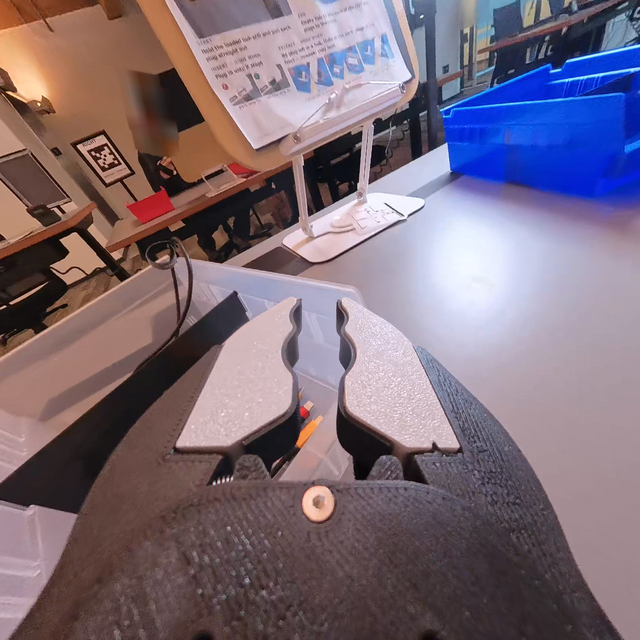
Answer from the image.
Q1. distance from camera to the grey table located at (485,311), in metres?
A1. About 0.243 m

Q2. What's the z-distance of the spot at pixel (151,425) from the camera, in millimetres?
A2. About 68 mm

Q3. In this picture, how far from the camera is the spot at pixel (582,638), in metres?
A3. About 0.038 m

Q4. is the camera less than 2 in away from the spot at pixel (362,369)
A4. No

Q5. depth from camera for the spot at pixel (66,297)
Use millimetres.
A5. About 3418 mm

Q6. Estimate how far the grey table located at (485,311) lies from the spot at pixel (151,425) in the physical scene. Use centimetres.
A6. About 26.2 cm

